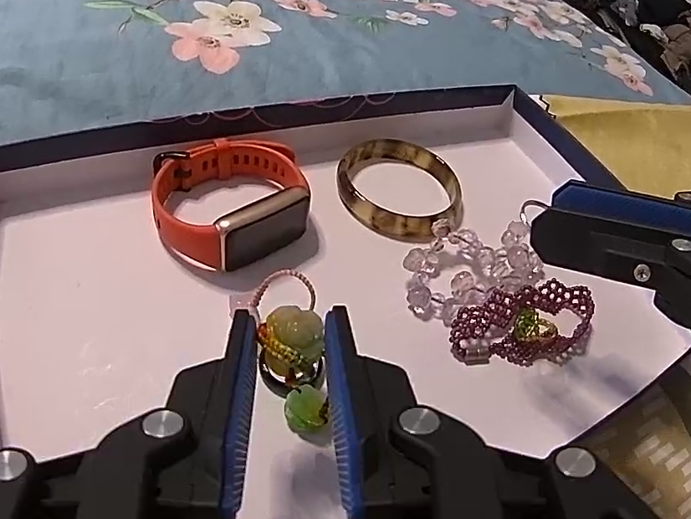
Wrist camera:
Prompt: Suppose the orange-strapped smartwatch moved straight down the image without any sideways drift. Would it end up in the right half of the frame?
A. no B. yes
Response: A

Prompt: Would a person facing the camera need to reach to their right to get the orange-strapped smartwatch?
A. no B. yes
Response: B

